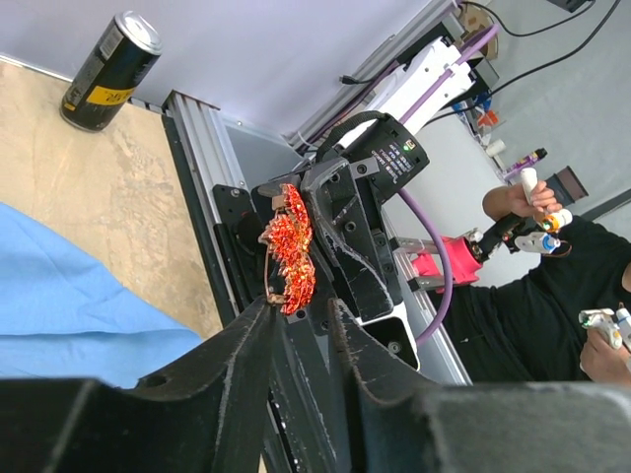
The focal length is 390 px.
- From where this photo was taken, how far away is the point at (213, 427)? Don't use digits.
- six centimetres
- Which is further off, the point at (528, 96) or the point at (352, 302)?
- the point at (528, 96)
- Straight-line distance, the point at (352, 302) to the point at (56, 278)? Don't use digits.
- twenty-nine centimetres
